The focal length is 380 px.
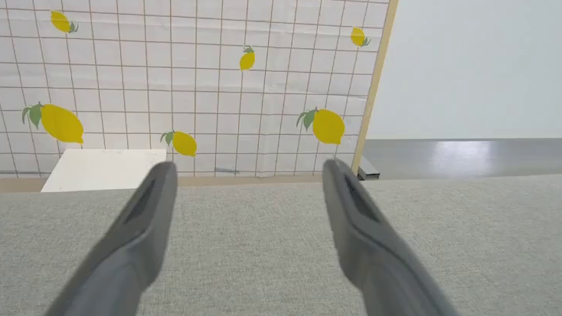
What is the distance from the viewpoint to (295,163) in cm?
92.0

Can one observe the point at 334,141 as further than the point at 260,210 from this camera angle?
Yes

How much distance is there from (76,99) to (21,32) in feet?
0.515

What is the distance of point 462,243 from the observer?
31.5 centimetres

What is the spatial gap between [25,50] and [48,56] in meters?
0.042

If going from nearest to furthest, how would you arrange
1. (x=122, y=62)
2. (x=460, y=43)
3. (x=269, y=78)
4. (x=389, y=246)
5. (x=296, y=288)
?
(x=389, y=246), (x=296, y=288), (x=122, y=62), (x=269, y=78), (x=460, y=43)

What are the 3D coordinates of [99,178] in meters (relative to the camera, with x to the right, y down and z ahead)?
(-0.355, 0.040, 0.699)

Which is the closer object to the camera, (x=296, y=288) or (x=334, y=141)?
(x=296, y=288)

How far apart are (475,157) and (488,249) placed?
1.045 metres

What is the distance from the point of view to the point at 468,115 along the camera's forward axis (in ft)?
3.939

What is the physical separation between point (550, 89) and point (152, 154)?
1200 millimetres

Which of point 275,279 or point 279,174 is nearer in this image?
point 275,279

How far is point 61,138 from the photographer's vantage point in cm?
75.6

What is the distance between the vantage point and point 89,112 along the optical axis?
744 millimetres

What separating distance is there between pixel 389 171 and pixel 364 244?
1072mm

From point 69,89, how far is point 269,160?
466 mm

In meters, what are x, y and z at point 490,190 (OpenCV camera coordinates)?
(0.215, 0.033, 0.415)

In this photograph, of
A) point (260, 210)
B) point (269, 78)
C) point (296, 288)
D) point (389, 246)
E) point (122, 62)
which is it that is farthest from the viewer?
point (269, 78)

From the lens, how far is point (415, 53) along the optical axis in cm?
105.1

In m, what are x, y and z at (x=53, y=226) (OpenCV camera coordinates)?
(-0.176, 0.053, 0.271)

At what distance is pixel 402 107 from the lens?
44.47 inches

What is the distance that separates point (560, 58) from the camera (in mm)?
1172

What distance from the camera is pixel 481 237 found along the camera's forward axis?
1.072 ft
